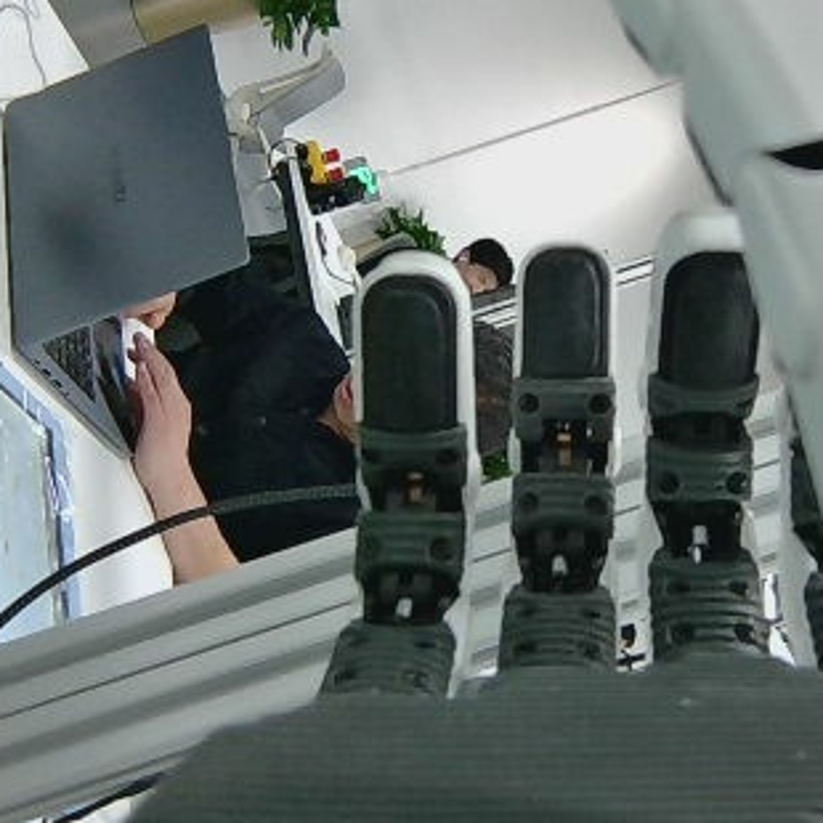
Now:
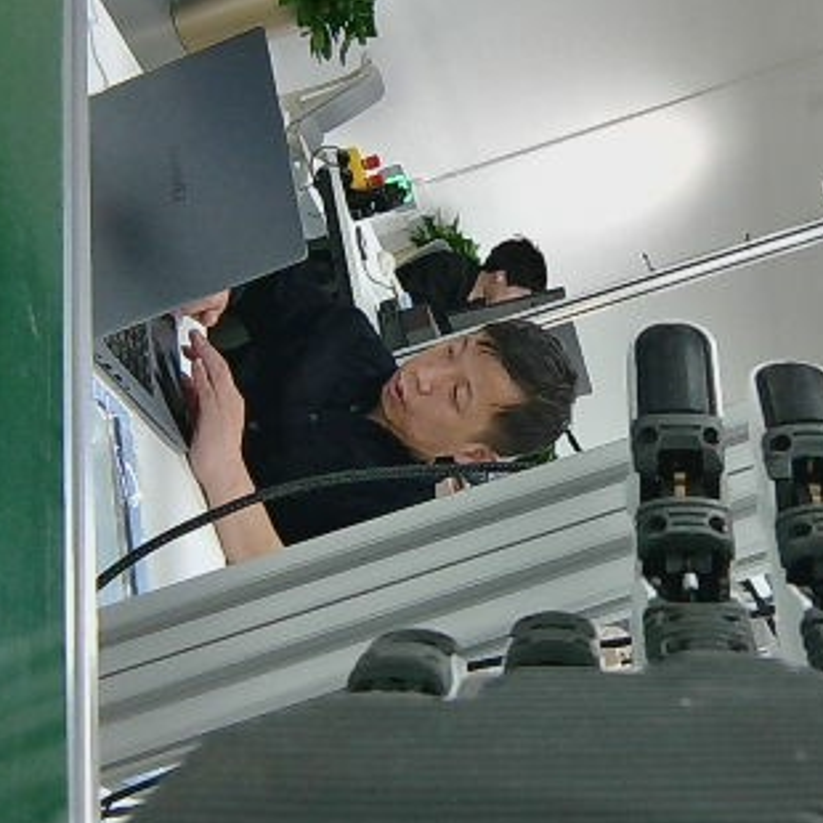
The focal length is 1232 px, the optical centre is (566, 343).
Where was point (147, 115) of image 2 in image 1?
[86, 115]
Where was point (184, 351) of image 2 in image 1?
[128, 355]
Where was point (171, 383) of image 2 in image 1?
[114, 388]
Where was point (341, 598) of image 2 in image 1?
[248, 633]
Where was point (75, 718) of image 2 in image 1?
out of view
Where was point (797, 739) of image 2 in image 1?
on the gripper
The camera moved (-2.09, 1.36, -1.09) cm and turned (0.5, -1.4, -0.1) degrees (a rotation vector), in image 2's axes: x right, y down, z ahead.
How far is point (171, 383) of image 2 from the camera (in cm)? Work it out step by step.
Same point in image 1: (114, 388)
Lens distortion: small
Corrected for the turn = (114, 388) rotated by (-0.5, 1.4, 0.1) degrees = (148, 398)
Disparity in x = 148 - 171 = -23 px
Pixels from centre = 148 - 566 = -418 px
Depth = (focal length × move right - pixels from centre × move ahead) / disparity = (1232 × (-2.09) - (-418) × (-1.09)) / (-23) = (-2574.88 - 455.62) / (-23) = -3030.5 / (-23) = 131.8 cm
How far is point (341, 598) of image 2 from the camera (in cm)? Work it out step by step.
Same point in image 1: (248, 633)
Lens distortion: small
Corrected for the turn = (248, 633) rotated by (-0.5, 1.4, 0.1) degrees = (279, 642)
Disparity in x = 279 - 341 = -62 px
Pixels from centre = 279 - 566 = -287 px
Depth = (focal length × move right - pixels from centre × move ahead) / disparity = (1232 × (-2.09) - (-287) × (-1.09)) / (-62) = (-2574.88 - 312.83) / (-62) = -2887.71 / (-62) = 46.6 cm
